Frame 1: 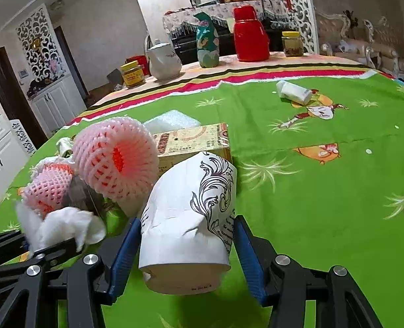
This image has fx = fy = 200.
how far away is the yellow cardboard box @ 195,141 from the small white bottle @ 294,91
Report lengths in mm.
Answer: ~261 mm.
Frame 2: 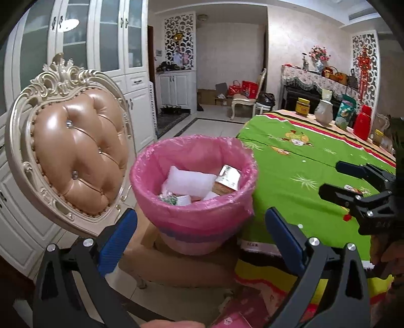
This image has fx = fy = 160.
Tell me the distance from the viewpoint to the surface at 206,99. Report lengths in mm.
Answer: ~4029 mm.
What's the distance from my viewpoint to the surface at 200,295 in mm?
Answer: ~629 mm.
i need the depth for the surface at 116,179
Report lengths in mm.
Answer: ~476 mm.
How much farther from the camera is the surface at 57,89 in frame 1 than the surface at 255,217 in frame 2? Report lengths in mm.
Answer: 2204 mm.
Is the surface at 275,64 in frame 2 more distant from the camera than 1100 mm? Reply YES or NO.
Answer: YES.
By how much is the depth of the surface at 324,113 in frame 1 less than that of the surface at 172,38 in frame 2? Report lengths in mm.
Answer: 2251 mm.
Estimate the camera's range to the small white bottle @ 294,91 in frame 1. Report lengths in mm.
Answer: ~359 mm.
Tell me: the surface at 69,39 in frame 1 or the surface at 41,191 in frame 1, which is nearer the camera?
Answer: The surface at 41,191 in frame 1.
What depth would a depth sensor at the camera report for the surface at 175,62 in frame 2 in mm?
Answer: ~2889 mm.
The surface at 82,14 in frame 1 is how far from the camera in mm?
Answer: ~2629 mm.
